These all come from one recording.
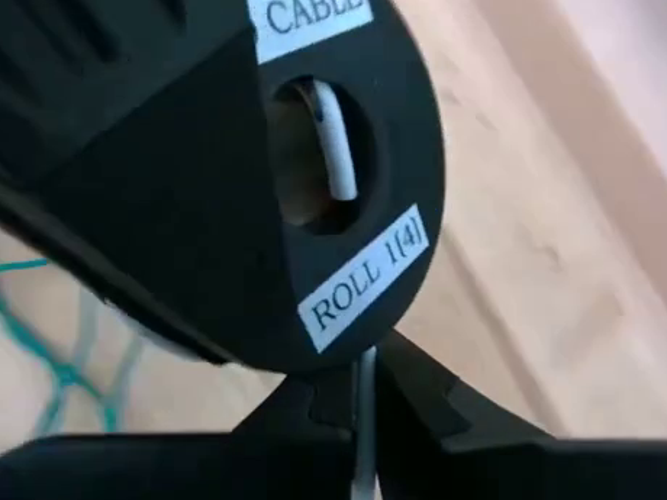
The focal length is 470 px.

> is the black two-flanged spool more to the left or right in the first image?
left
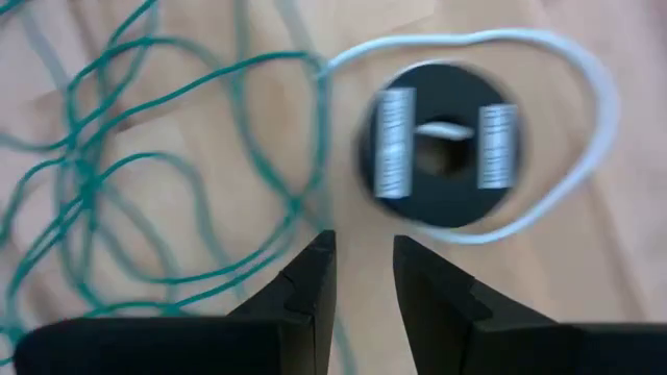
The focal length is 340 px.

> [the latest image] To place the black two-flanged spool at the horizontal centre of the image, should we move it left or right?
left
